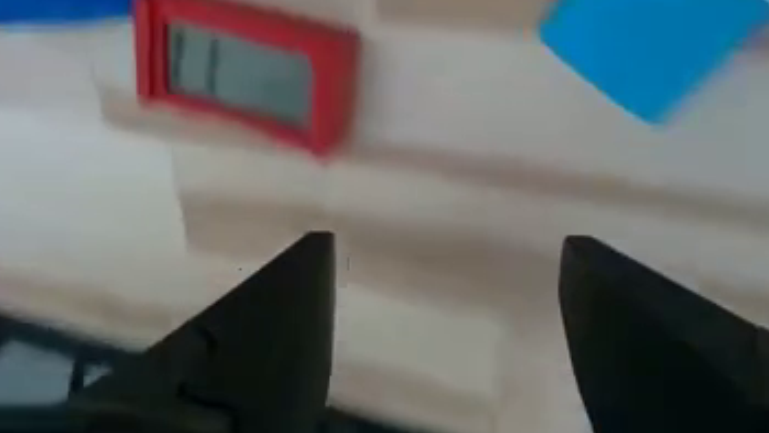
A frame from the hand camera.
Prompt: Is the claim 'the red-framed display is not on the left side of the photo' correct?
Response: No

Prompt: Is the claim 'the red-framed display is not on the left side of the photo' correct?
Response: No

